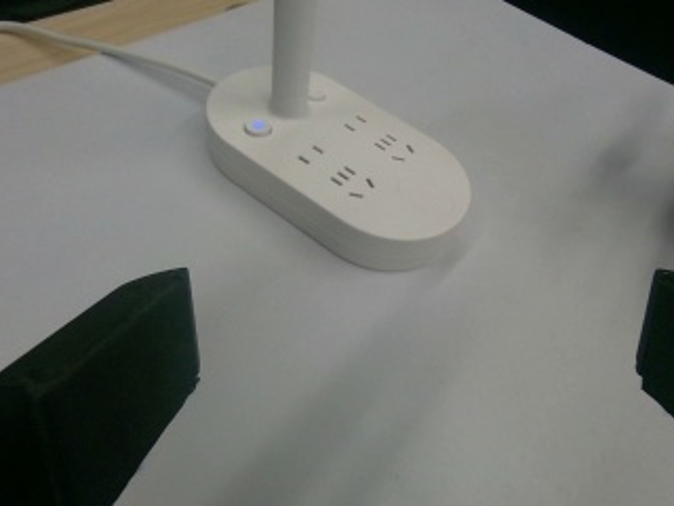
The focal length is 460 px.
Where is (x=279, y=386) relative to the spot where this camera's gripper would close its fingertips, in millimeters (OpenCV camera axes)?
(-46, 55, 105)

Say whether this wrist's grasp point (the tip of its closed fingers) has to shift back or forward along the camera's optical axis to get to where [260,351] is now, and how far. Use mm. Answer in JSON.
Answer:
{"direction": "forward", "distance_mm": 115}

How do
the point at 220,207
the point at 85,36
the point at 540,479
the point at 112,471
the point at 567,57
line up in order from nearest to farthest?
1. the point at 112,471
2. the point at 540,479
3. the point at 220,207
4. the point at 85,36
5. the point at 567,57

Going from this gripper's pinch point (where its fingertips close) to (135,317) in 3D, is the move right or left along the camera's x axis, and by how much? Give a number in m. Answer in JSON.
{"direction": "left", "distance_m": 0.049}

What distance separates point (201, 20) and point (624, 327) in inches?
15.77

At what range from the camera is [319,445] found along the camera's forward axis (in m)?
0.204

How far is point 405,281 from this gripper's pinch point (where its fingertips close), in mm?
152

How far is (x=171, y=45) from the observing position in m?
0.369

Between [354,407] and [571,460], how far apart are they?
10.9cm

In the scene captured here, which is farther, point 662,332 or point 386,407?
point 386,407

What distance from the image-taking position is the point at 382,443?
0.208 meters

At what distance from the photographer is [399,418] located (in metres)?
0.215

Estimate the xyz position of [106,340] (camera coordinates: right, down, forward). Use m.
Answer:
(-0.032, 0.012, 0.065)

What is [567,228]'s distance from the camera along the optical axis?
0.307 metres

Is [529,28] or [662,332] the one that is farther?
[529,28]

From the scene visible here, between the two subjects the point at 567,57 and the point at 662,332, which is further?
the point at 567,57

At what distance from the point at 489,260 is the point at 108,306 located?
24.4cm

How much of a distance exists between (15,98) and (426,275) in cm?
28.5

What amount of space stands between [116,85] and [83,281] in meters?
0.162

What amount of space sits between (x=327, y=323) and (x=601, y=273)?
18.6 cm

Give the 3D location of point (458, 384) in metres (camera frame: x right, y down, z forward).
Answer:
(0.062, 0.067, 0.229)

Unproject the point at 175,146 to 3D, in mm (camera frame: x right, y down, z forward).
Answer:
(-102, -68, 302)

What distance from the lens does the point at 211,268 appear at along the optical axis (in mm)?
251

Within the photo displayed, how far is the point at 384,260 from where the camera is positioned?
0.833ft

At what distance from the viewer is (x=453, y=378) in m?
0.231

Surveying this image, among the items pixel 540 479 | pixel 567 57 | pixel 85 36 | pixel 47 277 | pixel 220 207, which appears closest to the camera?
pixel 540 479

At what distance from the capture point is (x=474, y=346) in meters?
0.243
